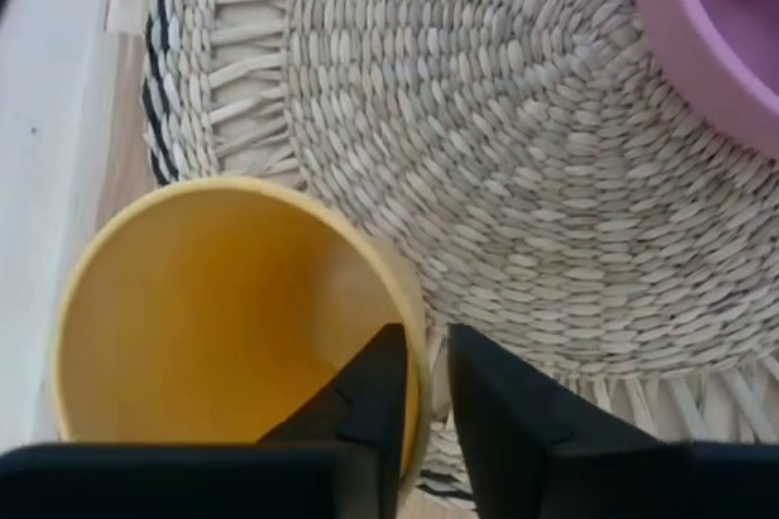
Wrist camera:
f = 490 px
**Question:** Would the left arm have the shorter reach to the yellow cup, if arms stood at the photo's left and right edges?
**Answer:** yes

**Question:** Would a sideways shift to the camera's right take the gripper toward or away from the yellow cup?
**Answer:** away from

